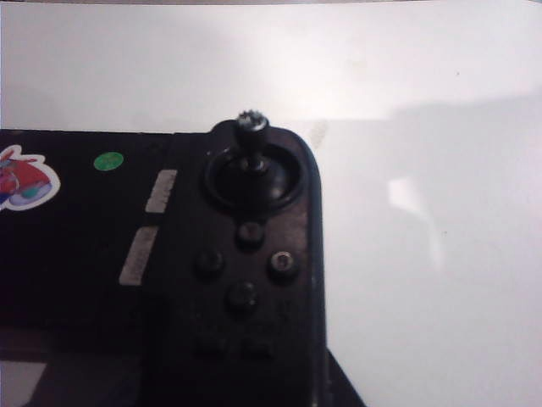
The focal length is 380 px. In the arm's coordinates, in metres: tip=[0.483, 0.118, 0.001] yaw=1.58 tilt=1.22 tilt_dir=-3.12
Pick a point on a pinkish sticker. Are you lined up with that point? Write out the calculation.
Pinkish sticker: pixel (29, 182)
Where the gripper would land if it went straight down: (239, 352)
Gap right in the image ~ -0.077 m
Gap up in the image ~ 0.056 m
Image right, in the arm's axes = (cos(yaw), sin(yaw)) = (cos(1.58), sin(1.58)) = (-0.009, 1.000)
Image up, in the arm's axes = (-sin(yaw), cos(yaw)) = (-1.000, -0.009)
Move = gap right * image right + gap up * image up = -0.077 * (-0.009, 1.000) + 0.056 * (-1.000, -0.009) = (-0.055, -0.078) m
Target = tip + move = (0.483, 0.118) + (-0.055, -0.078) = (0.428, 0.040) m
Distance to move = sqrt((-0.055)**2 + (-0.078)**2) = 0.095 m
Lined up (within 0.02 m)? 0.095 >= 0.02, so no
